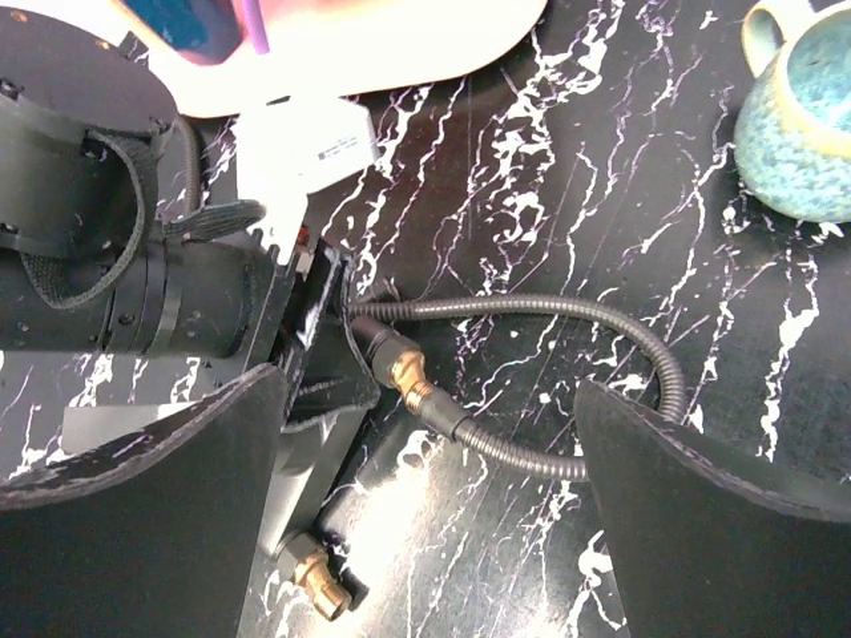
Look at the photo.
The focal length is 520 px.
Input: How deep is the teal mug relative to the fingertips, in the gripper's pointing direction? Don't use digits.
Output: one hundred sixty-nine millimetres
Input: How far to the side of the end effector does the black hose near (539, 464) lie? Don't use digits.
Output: sixty-three millimetres to the right
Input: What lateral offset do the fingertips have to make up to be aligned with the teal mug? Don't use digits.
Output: one hundred ninety millimetres to the right
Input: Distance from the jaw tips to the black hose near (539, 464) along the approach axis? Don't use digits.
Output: forty-eight millimetres
